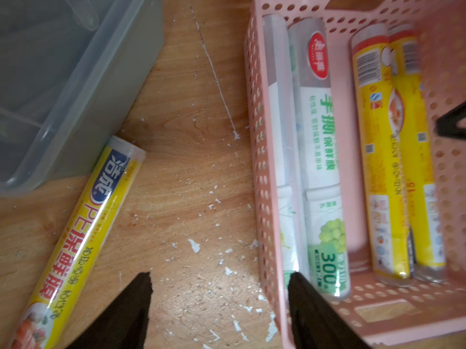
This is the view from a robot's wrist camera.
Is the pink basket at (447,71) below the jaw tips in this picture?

no

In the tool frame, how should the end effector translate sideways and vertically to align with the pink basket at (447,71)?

right by 28.2 cm; up by 8.3 cm

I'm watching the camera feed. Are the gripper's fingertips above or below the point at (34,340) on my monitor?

above

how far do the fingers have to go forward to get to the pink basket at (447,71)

roughly 20.1 cm

